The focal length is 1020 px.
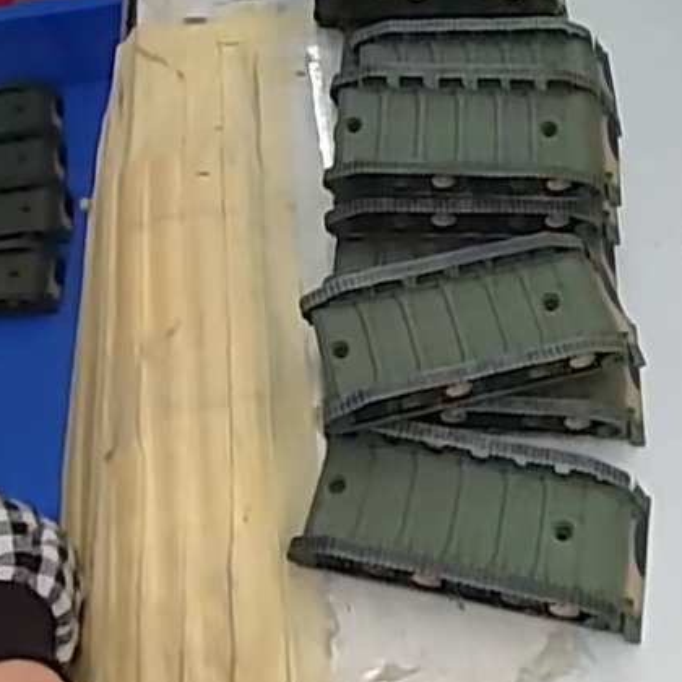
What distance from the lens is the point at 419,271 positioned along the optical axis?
1.041 ft

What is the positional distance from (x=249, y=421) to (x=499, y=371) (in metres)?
0.080

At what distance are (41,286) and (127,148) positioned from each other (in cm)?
27.9

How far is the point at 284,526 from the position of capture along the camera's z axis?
1.017 ft

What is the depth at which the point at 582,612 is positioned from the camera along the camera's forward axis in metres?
0.282

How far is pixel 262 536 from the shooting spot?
0.307m

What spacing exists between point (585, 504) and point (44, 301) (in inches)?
16.66

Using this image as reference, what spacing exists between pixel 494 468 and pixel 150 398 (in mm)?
108

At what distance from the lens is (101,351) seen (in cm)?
34.5

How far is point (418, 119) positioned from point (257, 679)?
0.179 meters

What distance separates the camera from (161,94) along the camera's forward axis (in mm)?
398

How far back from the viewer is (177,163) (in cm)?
37.2

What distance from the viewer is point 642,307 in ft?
1.134

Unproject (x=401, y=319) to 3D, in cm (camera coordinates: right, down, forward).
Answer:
(1.9, -0.8, 31.5)

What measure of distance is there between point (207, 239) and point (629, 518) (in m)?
0.165

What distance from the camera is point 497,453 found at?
30.4 cm

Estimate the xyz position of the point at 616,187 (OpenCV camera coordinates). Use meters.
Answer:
(0.093, -0.052, 0.335)

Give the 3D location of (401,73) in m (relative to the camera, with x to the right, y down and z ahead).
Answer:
(0.021, -0.092, 0.342)
